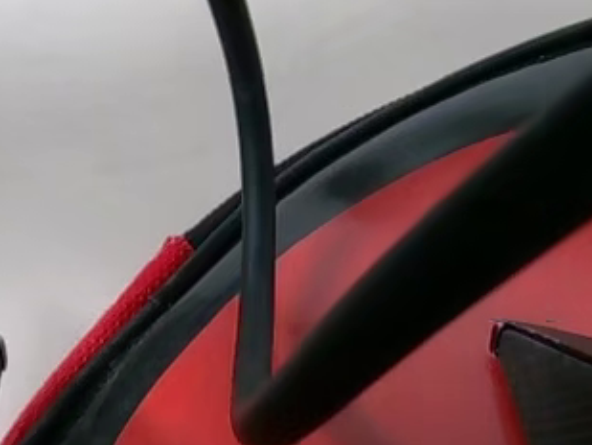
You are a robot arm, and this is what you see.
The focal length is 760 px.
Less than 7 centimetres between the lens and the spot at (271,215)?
no
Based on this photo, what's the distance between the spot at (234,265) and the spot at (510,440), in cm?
Roughly 4.7 centimetres.
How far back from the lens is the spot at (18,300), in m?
It's about 0.137 metres away.
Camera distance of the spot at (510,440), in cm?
Somewhere near 10.4 centimetres.
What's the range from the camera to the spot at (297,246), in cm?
Approximately 12.3 centimetres.
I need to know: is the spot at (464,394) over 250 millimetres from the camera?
no
